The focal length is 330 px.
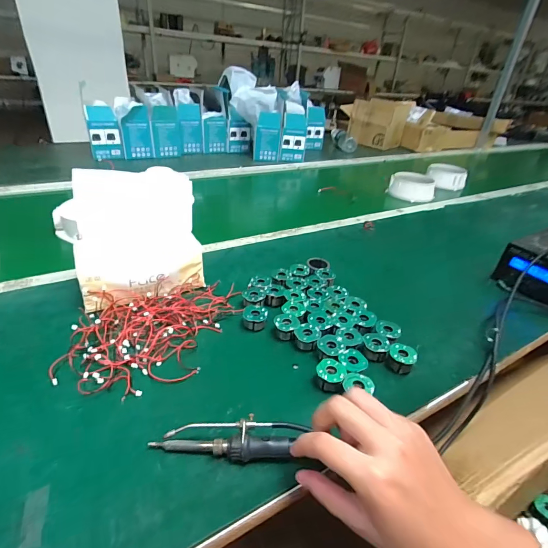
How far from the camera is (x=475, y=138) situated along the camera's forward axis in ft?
6.088

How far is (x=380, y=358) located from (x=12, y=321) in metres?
0.457

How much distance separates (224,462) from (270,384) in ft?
0.324

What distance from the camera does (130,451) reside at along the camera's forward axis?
0.962 ft

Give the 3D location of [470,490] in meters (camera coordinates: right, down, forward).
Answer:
(0.197, 0.218, 0.335)

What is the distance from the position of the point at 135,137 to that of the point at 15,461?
97.8 cm

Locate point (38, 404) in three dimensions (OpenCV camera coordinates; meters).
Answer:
(-0.231, 0.128, 0.327)

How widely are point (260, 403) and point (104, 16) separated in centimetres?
265.5

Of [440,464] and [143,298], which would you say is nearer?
[440,464]

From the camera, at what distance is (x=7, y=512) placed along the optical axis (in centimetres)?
24.9

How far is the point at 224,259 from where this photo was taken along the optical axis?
0.582m

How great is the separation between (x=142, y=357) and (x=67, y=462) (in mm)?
117

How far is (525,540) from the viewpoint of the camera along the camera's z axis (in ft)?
0.709

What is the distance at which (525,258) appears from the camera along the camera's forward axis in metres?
0.549

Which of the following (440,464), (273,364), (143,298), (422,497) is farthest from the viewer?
(143,298)

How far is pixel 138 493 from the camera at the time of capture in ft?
0.873

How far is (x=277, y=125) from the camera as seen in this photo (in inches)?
45.15

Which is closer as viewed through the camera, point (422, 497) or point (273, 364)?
point (422, 497)

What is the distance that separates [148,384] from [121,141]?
3.036 ft

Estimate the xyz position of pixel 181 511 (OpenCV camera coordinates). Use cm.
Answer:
(-7.2, 18.5, 26.1)

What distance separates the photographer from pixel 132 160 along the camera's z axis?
3.510 feet

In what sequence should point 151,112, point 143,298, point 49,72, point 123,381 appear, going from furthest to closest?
point 49,72
point 151,112
point 143,298
point 123,381

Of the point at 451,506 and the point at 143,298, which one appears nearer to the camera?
the point at 451,506
